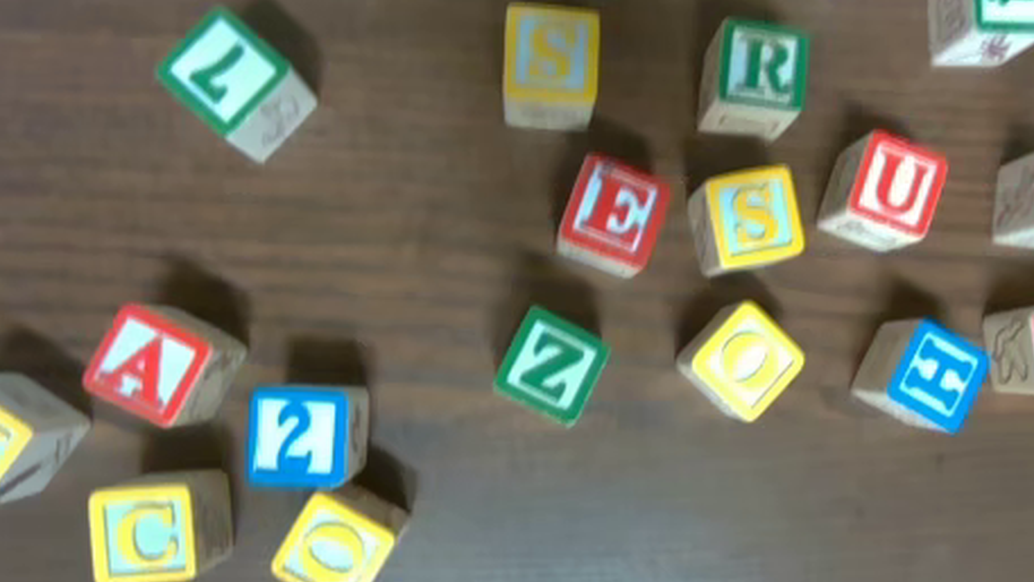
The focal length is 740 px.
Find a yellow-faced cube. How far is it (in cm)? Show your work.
Pixel: (335, 551)
Opposite edges: (296, 521), (380, 566)
Span in pixels = √((380 − 296)² + (566 − 521)²) = 95 px
True span ≈ 3.0 cm
Distance = focal length × true span ÷ span in pixels = 740 × 3.0 ÷ 95 = 23.4 cm
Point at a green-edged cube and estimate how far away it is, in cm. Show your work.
Pixel: (557, 354)
Opposite edges: (531, 408), (573, 325)
Span in pixels = √((573 − 531)² + (408 − 325)²) = 93 px
True span ≈ 3.0 cm
Distance = focal length × true span ÷ span in pixels = 740 × 3.0 ÷ 93 = 23.9 cm
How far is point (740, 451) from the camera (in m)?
0.279
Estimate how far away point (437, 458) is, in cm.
26.5
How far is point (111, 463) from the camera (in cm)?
25.1
